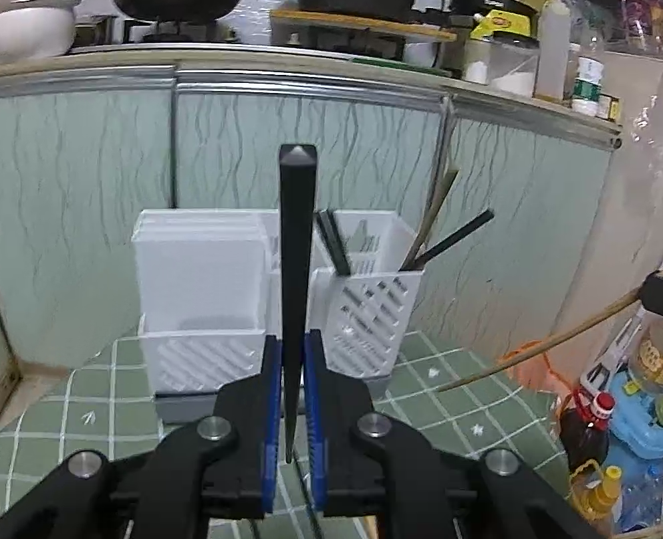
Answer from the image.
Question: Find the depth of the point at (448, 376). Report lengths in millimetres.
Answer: The point at (448, 376) has a depth from the camera of 481 mm.

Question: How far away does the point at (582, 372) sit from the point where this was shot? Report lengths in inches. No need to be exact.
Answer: The camera sees the point at (582, 372) at a depth of 33 in.

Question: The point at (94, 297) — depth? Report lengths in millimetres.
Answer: The range from the camera to the point at (94, 297) is 729 mm.

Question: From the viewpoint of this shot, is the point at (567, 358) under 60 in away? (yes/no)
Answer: yes

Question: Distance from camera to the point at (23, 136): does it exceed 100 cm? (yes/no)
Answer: no

